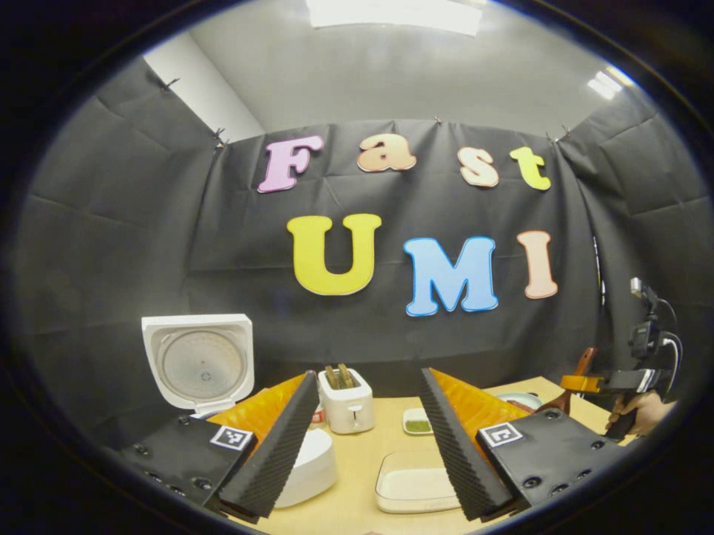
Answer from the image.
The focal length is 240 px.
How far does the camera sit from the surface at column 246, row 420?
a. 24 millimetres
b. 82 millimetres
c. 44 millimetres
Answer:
b. 82 millimetres
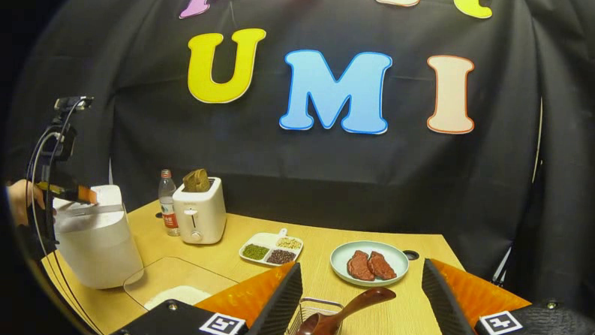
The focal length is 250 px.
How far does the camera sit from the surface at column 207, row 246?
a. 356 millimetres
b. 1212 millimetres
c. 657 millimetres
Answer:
c. 657 millimetres
